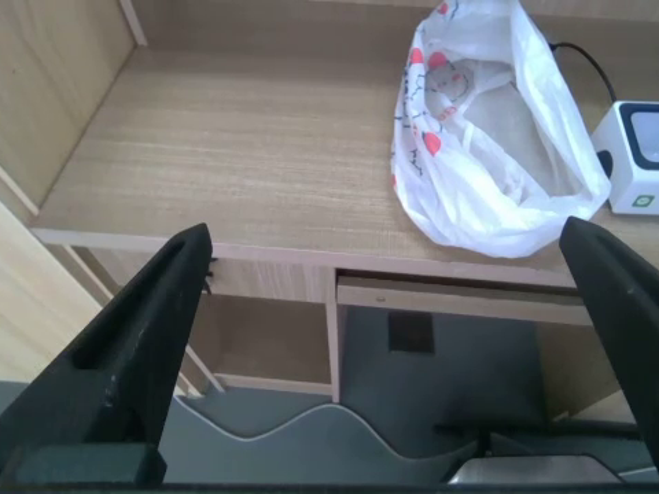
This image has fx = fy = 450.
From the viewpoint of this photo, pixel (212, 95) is 0.585m away.
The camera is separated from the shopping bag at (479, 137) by 0.527m.
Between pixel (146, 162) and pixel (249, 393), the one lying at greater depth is pixel (249, 393).
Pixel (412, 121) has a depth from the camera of 0.461m.
